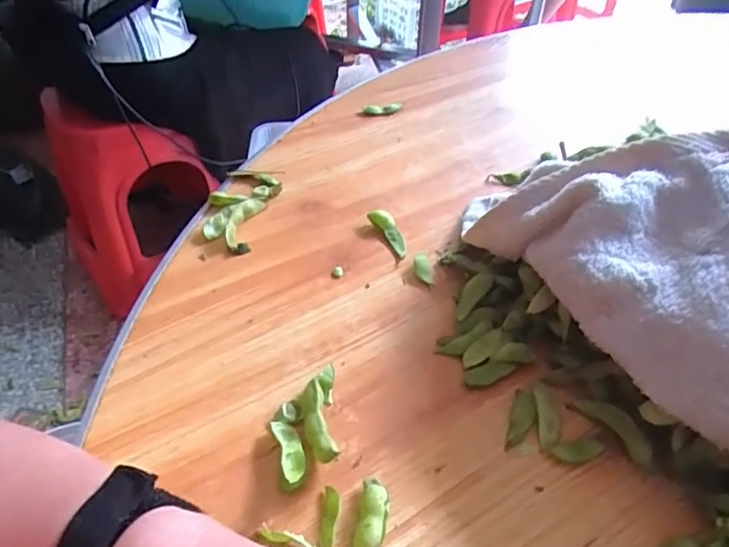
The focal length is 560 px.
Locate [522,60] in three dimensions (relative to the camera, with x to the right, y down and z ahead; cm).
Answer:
(17.8, -24.1, 63.5)

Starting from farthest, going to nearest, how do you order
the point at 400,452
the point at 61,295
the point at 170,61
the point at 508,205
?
the point at 61,295 > the point at 170,61 > the point at 508,205 > the point at 400,452

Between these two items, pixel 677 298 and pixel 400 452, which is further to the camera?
pixel 400 452

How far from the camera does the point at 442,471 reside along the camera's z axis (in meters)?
0.290

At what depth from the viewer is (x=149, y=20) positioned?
107.2 centimetres

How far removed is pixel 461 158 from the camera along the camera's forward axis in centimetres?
49.9

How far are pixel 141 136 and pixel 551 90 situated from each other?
0.853 m

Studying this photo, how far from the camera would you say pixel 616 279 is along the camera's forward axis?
279 millimetres

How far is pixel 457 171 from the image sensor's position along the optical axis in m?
0.485

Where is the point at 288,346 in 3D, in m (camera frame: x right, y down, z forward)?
(-0.047, 0.045, 0.347)

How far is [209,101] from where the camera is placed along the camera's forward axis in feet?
3.833

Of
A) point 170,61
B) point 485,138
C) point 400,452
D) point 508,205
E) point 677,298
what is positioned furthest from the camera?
point 170,61

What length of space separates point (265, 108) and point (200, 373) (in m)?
1.028

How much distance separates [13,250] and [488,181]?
1.525 metres

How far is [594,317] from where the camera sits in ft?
0.929

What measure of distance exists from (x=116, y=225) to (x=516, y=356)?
115.8 cm

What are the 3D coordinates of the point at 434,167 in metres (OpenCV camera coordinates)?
(0.061, -0.092, 0.488)

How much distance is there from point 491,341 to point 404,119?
0.285 metres

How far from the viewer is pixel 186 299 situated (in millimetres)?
377

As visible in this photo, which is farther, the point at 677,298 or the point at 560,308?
the point at 560,308

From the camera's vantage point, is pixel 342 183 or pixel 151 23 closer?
pixel 342 183

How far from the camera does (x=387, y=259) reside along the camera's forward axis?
404 millimetres

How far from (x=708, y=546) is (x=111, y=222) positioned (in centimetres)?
126.9
